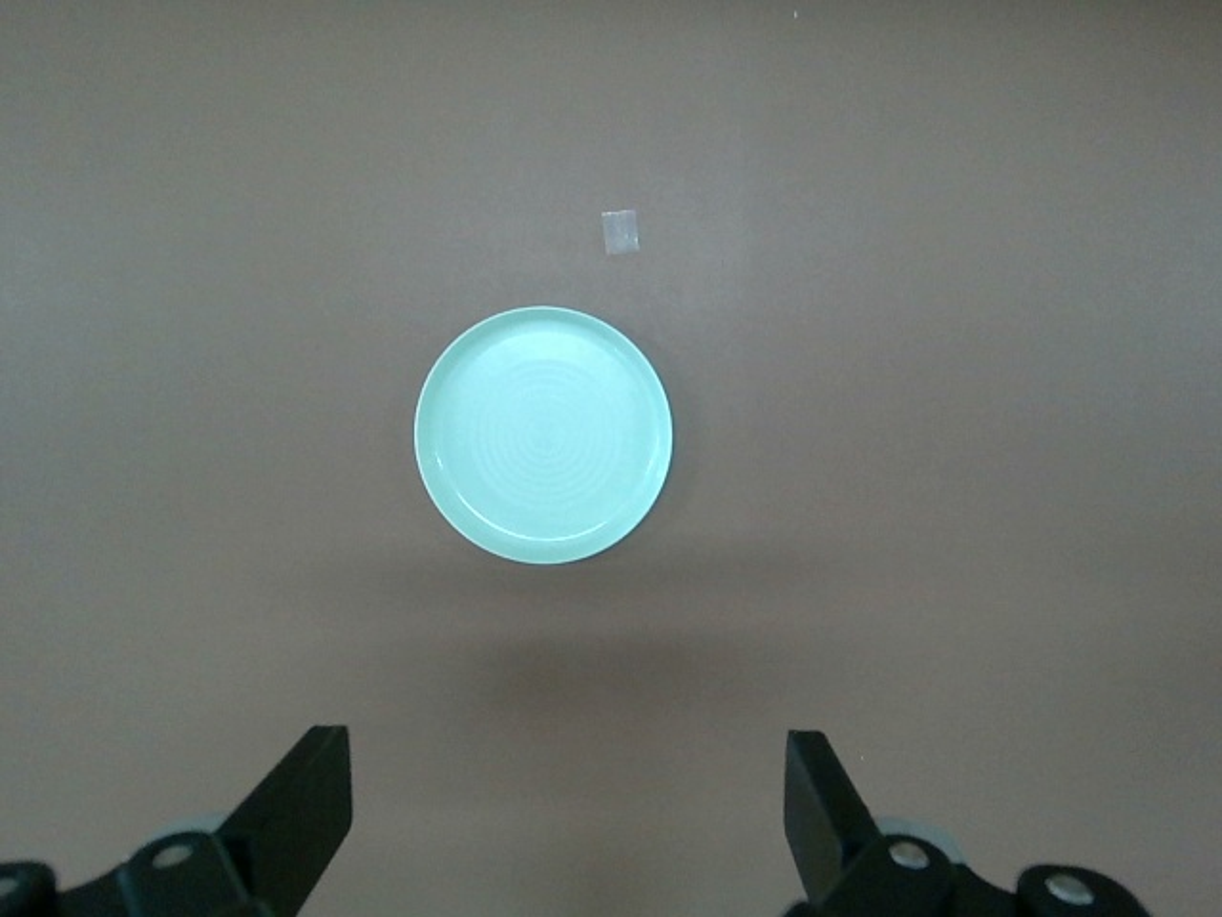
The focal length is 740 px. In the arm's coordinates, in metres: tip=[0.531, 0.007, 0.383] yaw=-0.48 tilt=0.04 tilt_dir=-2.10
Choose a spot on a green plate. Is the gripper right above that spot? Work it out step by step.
Green plate: pixel (541, 411)
Spot straight below the gripper: (604, 486)
Offset right in the picture ≈ -0.045 m
Offset up in the picture ≈ 0.056 m
Picture right, in the arm's axes = (cos(yaw), sin(yaw)) = (cos(-0.48), sin(-0.48)) = (0.887, -0.462)
Picture up, in the arm's axes = (-sin(yaw), cos(yaw)) = (0.462, 0.887)
Move = offset right · picture right + offset up · picture up = -0.045 · (0.887, -0.462) + 0.056 · (0.462, 0.887) = (-0.014, 0.070) m
Target = tip + move = (0.531, 0.007) + (-0.014, 0.070) = (0.517, 0.077) m
Length of the move = √((-0.014)² + 0.070²) = 0.071 m
Lined up (within 0.02 m)? 0.071 ≥ 0.02, so no
